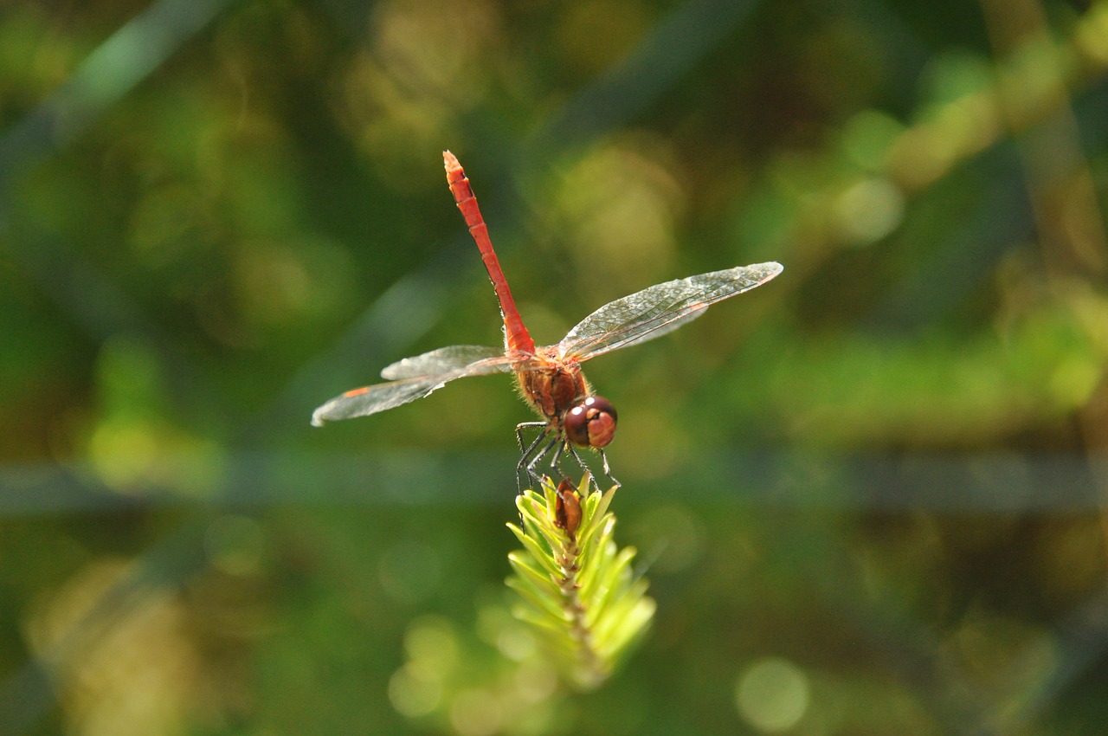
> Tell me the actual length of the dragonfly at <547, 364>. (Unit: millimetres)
about 61 millimetres
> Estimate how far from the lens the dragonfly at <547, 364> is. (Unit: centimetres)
about 16 centimetres
